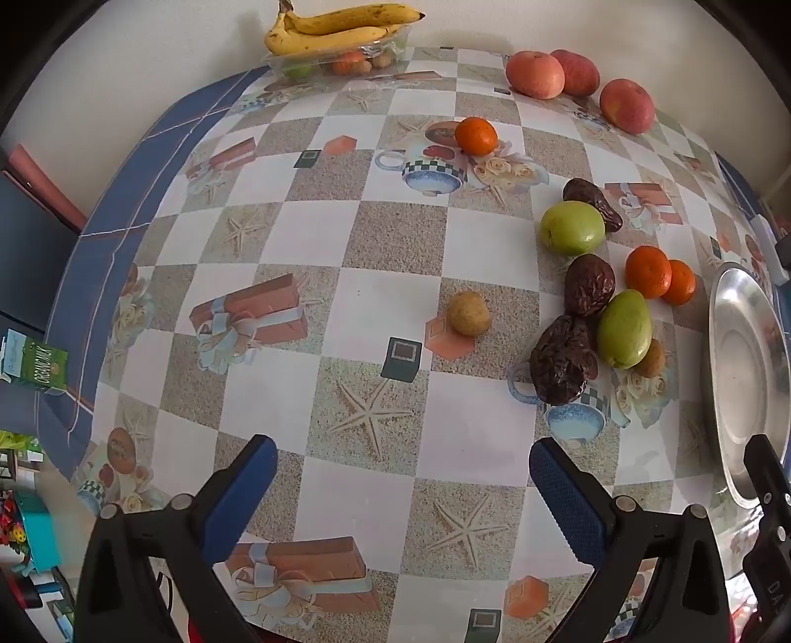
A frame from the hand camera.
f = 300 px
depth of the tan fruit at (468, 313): 16.2 centimetres
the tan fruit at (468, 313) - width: 2.5 centimetres
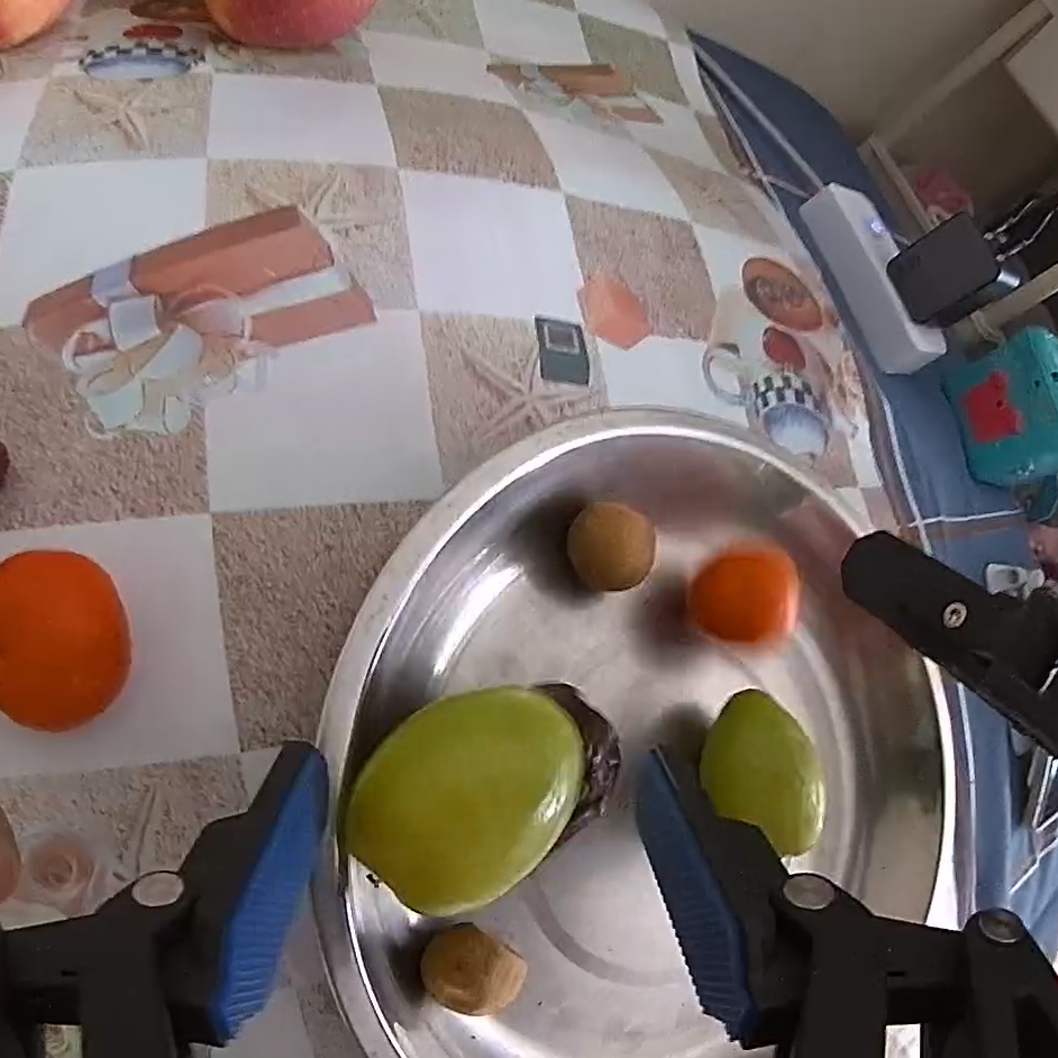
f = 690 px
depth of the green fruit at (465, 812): 11.9 centimetres
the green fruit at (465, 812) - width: 4.9 centimetres
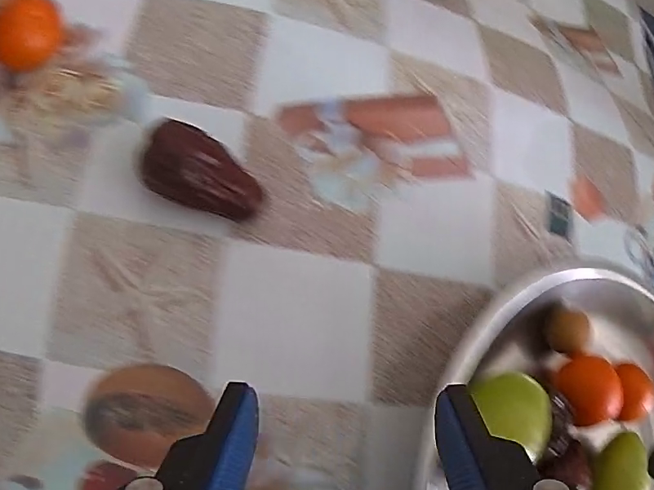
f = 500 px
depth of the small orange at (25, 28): 16.6 centimetres
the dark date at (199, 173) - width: 2.8 centimetres
